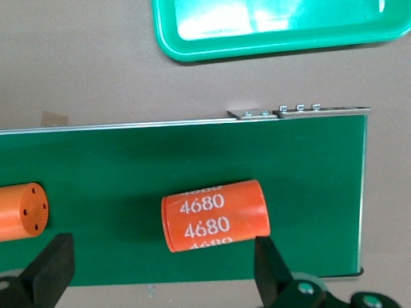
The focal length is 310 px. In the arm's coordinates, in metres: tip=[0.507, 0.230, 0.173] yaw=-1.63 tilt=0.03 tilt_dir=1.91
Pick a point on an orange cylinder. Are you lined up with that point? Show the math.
Orange cylinder: pixel (215, 215)
Going straight down, the gripper lands at: (177, 183)
Error right in the image ≈ 0.032 m
Error up in the image ≈ -0.015 m
Image right, in the arm's axes = (cos(yaw), sin(yaw)) = (cos(-1.63), sin(-1.63)) = (-0.059, -0.998)
Image up, in the arm's axes = (-sin(yaw), cos(yaw)) = (0.998, -0.059)
Move = error right × image right + error up × image up = 0.032 × (-0.059, -0.998) + (-0.015) × (0.998, -0.059) = (-0.017, -0.031) m
Goal = tip + move = (0.507, 0.230) + (-0.017, -0.031) = (0.490, 0.199) m
Length of the move = √((-0.017)² + (-0.031)²) = 0.035 m
Lined up (within 0.02 m)? 0.035 ≥ 0.02, so no
